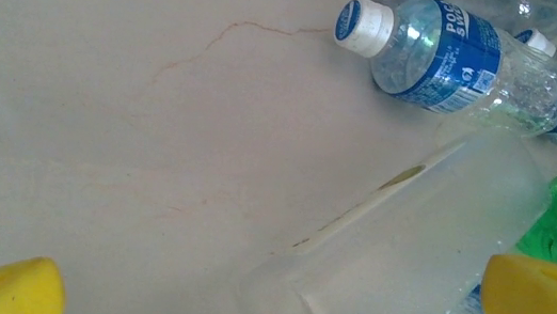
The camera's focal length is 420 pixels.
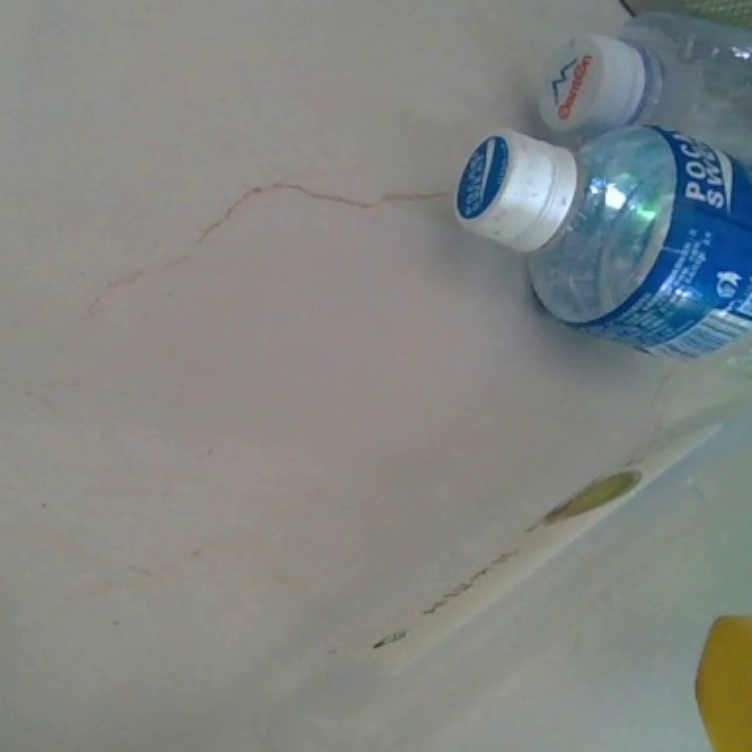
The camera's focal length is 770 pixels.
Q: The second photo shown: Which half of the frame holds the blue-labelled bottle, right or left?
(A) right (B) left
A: (A) right
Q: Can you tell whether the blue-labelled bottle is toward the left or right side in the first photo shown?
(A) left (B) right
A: (B) right
